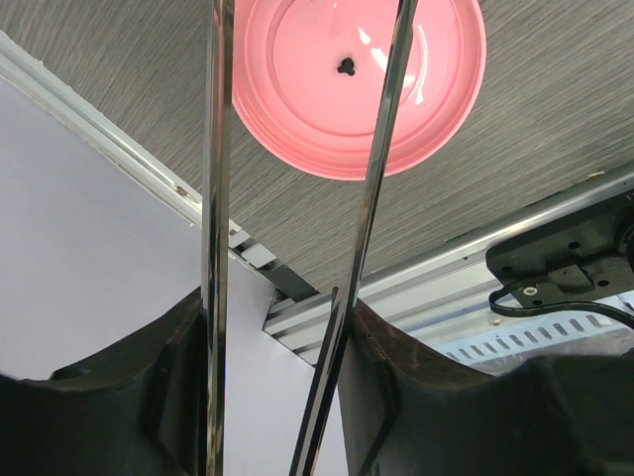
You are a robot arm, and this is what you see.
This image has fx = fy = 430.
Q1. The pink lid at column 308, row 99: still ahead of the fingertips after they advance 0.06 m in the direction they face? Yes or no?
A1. yes

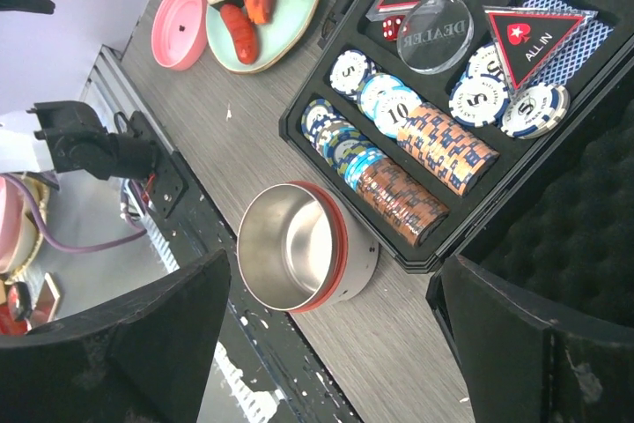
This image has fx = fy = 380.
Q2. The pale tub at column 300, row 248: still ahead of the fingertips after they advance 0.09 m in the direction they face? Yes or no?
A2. yes

